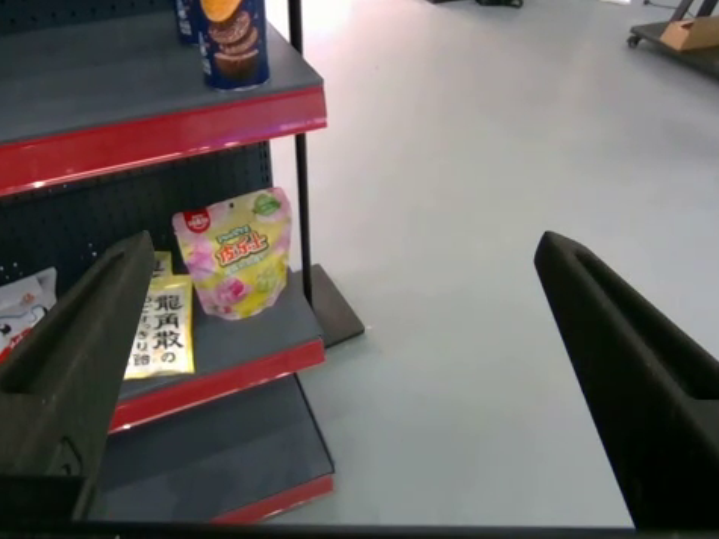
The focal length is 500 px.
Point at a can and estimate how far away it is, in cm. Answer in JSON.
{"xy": [230, 15], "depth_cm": 43.2}
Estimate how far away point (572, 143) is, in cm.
212.1
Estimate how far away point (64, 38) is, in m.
0.609
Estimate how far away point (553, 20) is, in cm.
302.0
